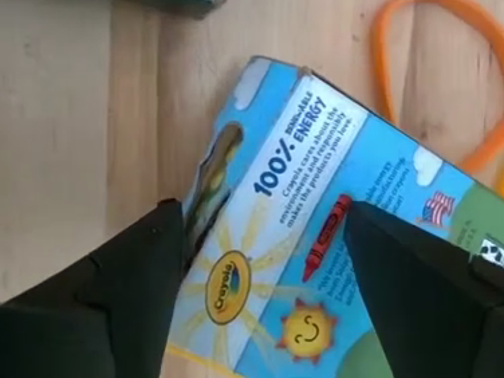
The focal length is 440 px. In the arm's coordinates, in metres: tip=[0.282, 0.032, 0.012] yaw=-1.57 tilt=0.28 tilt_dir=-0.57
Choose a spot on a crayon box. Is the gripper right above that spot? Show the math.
Crayon box: pixel (330, 207)
Going straight down, the gripper lands at: (268, 224)
Error right in the picture ≈ 0.013 m
Error up in the picture ≈ 0.005 m
Picture right, in the arm's axes = (cos(yaw), sin(yaw)) = (cos(-1.57), sin(-1.57)) = (0.001, -1.000)
Picture up, in the arm's axes = (-sin(yaw), cos(yaw)) = (1.000, 0.001)
Move = error right × picture right + error up × picture up = 0.013 × (0.001, -1.000) + 0.005 × (1.000, 0.001) = (0.005, -0.013) m
Target = tip + move = (0.282, 0.032) + (0.005, -0.013) = (0.287, 0.019) m
Distance to move = √(0.005² + (-0.013)²) = 0.014 m
Lined up (within 0.02 m)? 0.014 < 0.02, so yes
